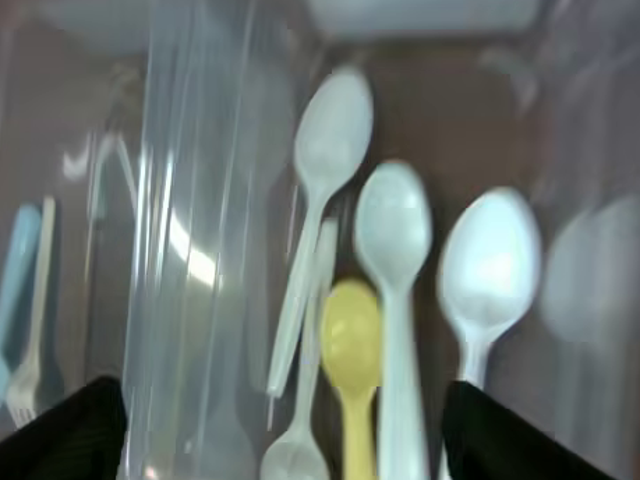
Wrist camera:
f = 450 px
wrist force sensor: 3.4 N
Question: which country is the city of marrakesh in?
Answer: morocco

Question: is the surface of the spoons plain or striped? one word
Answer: plain

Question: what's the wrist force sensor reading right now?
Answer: the wrist force sensor reads 3.4 N.

Question: Which one's further back, the white spoons at pixel x=392, y=222 or point x=101, y=369? Reply in plain English.
Answer: Of the pair the white spoons at pixel x=392, y=222 and point x=101, y=369, the one farther out is point x=101, y=369.

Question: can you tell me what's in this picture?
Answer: a blurry view from above of plastic spoons and other utensils in a clear plastic container, with two dark gripper fingers at the bottom.

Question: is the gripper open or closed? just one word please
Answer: open

Question: Which is nearest the camera out of point x=476, y=179 and point x=91, y=77? Reply in plain English.
Answer: Comparing point x=476, y=179 and point x=91, y=77, the smaller distance from the camera belongs to point x=476, y=179.

